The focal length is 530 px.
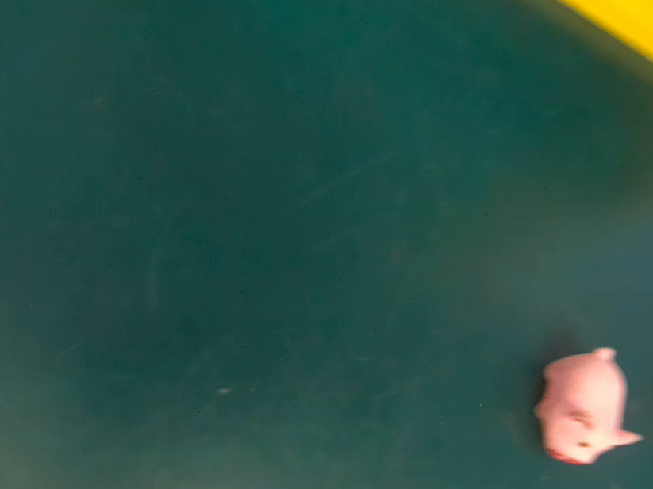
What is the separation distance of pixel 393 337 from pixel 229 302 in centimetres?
7.4

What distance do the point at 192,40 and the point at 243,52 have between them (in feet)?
0.072

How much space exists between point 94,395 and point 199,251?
0.062 meters

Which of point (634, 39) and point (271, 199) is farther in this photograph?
point (634, 39)

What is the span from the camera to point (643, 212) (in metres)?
0.308

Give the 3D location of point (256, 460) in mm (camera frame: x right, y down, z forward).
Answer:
(-28, 78, 201)

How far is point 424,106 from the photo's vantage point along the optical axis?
10.34 inches

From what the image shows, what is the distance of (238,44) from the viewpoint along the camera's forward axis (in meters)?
0.230

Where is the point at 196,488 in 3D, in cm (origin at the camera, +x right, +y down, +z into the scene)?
(-4.9, 8.5, 19.1)

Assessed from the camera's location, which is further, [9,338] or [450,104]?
[450,104]

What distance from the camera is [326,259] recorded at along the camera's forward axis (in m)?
0.228

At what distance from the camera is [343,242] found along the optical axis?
23.2 centimetres

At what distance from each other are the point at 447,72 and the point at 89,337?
0.201 metres

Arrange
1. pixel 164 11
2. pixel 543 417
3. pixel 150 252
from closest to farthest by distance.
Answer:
pixel 150 252, pixel 164 11, pixel 543 417

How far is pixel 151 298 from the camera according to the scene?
19.6 centimetres

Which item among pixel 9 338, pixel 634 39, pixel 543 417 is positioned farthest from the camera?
pixel 634 39

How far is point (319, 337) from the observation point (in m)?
0.220

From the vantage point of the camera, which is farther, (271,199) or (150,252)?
(271,199)

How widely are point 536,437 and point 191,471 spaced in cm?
15.9

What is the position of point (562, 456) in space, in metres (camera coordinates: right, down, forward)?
(0.103, 0.089, 0.247)

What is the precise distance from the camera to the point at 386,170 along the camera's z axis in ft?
0.814

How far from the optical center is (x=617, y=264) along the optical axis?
29.3 centimetres

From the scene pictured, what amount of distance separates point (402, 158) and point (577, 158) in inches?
4.14
